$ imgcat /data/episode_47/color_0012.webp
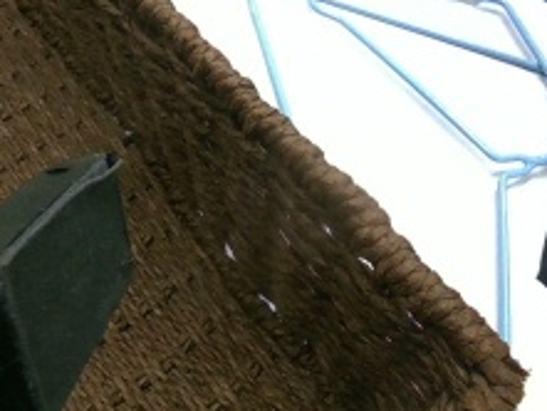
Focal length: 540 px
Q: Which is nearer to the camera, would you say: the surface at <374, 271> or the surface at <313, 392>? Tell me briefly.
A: The surface at <374, 271>, it seems.
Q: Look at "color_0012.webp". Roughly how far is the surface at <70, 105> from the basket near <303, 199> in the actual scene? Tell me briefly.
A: roughly 7.5 inches
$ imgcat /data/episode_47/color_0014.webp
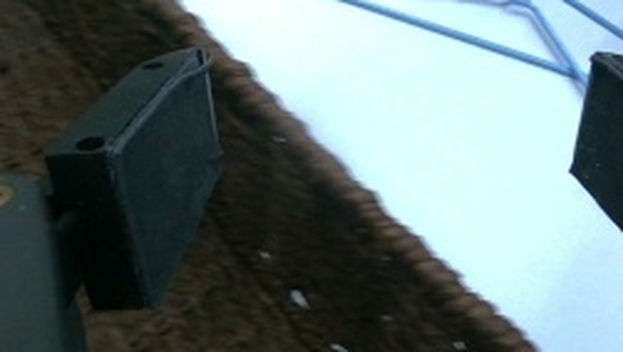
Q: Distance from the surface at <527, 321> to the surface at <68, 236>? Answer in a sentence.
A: The distance is about 8.8 inches.
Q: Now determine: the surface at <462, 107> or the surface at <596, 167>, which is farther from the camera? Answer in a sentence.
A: The more distant is the surface at <462, 107>.
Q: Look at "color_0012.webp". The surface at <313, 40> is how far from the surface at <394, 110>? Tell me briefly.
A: About 2.7 inches, straight-line.
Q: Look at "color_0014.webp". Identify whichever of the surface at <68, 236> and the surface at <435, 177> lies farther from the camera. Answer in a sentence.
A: The surface at <435, 177> sits farther back.
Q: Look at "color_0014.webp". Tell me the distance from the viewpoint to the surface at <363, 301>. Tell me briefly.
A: 6.5 inches from the camera.
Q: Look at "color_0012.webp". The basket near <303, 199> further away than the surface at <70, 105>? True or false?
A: False
